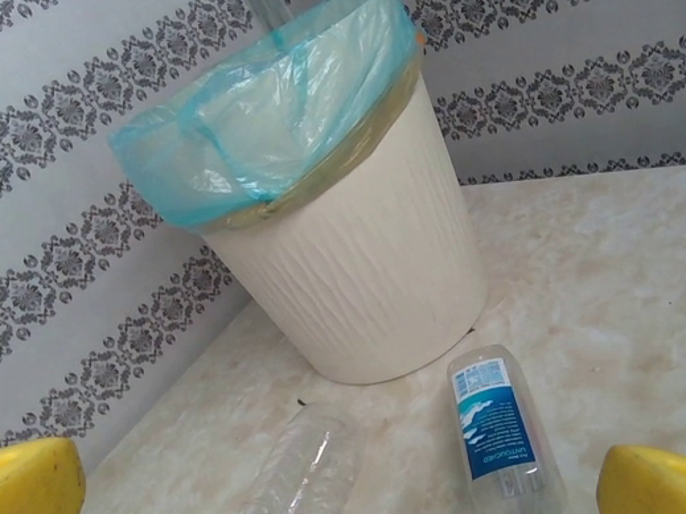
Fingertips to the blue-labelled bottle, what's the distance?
From the end effector fingertips to the blue-labelled bottle it is 10.0 in.
